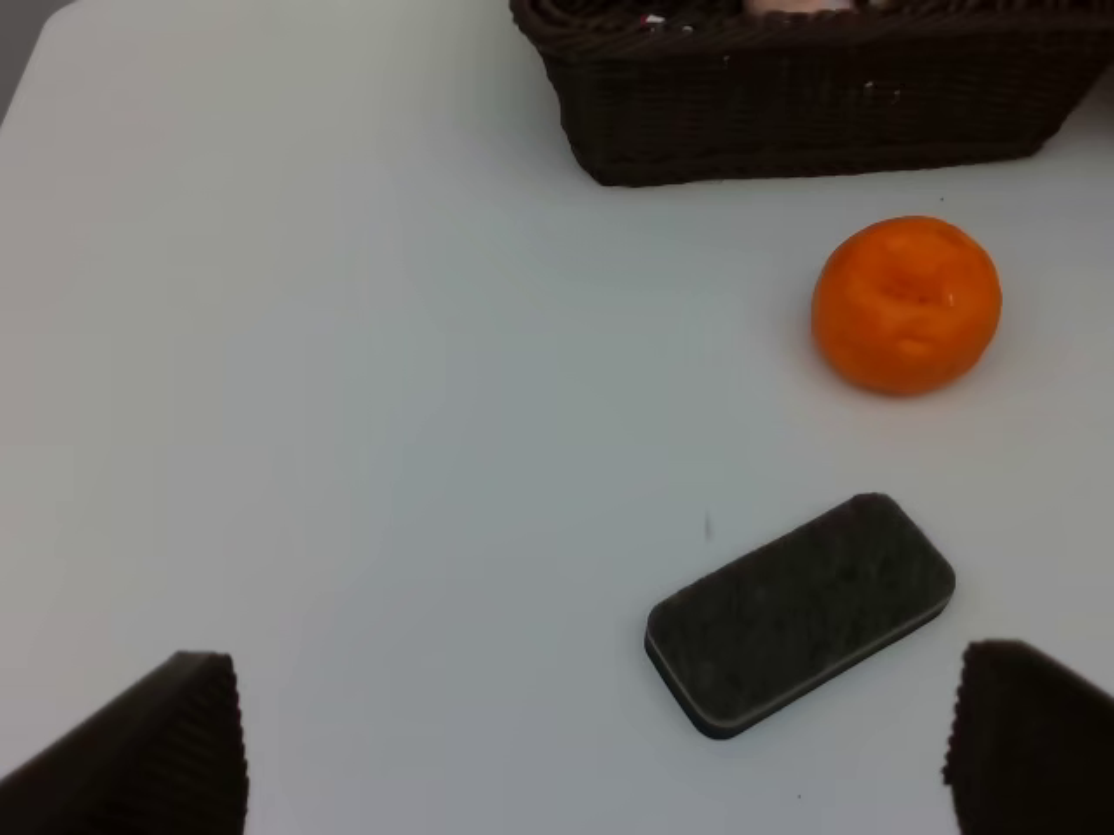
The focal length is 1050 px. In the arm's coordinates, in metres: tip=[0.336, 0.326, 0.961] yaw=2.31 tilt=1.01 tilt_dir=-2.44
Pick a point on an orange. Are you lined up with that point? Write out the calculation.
Orange: pixel (905, 305)
Spot straight below the gripper: below the image
Error right in the image: about 0.145 m
Error up in the image: about 0.229 m
Image right, in the arm's axes = (cos(yaw), sin(yaw)) = (cos(2.31), sin(2.31)) = (-0.674, 0.739)
Image up, in the arm's axes = (-sin(yaw), cos(yaw)) = (-0.739, -0.674)
Move = error right * image right + error up * image up = 0.145 * (-0.674, 0.739) + 0.229 * (-0.739, -0.674) = (-0.267, -0.047) m
Goal = tip + move = (0.336, 0.326) + (-0.267, -0.047) = (0.069, 0.279) m
Length of the move = sqrt((-0.267)^2 + (-0.047)^2) = 0.271 m
Lined up (within 0.02 m)? 0.271 >= 0.02, so no
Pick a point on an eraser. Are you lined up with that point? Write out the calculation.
Eraser: pixel (799, 613)
Spot straight below the gripper: below the image
Error right in the image: about 0.095 m
Error up in the image: about 0.111 m
Image right, in the arm's axes = (cos(yaw), sin(yaw)) = (cos(2.31), sin(2.31)) = (-0.674, 0.739)
Image up, in the arm's axes = (-sin(yaw), cos(yaw)) = (-0.739, -0.674)
Move = error right * image right + error up * image up = 0.095 * (-0.674, 0.739) + 0.111 * (-0.739, -0.674) = (-0.146, -0.005) m
Goal = tip + move = (0.336, 0.326) + (-0.146, -0.005) = (0.190, 0.321) m
Length of the move = sqrt((-0.146)^2 + (-0.005)^2) = 0.146 m
Lined up (within 0.02 m)? 0.146 >= 0.02, so no
